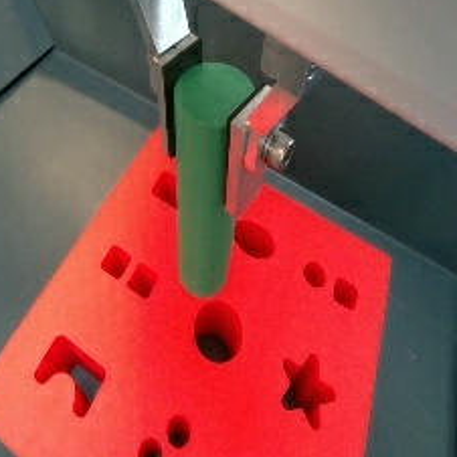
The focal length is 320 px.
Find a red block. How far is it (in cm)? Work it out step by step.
Location: (108, 383)
Endpoints: (54, 275), (363, 455)
Span in pixels = √((363 - 54)² + (455 - 275)²) = 358 px
Actual span ≈ 22.9 cm
Depth = focal length · actual span / span in pixels = 320 · 22.9 / 358 = 20.5 cm
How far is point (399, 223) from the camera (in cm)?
32.4
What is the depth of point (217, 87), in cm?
12.5
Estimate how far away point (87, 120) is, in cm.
37.9
